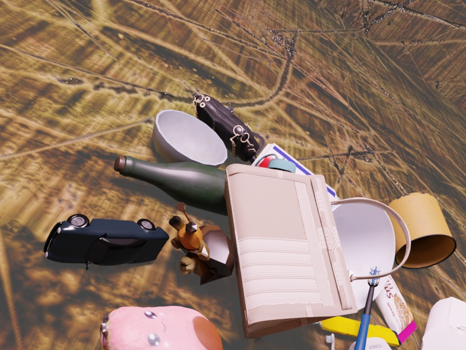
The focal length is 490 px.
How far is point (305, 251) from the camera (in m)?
0.51
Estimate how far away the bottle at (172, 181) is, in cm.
58.8
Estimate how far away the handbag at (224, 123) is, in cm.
72.2
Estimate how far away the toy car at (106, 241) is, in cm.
45.4
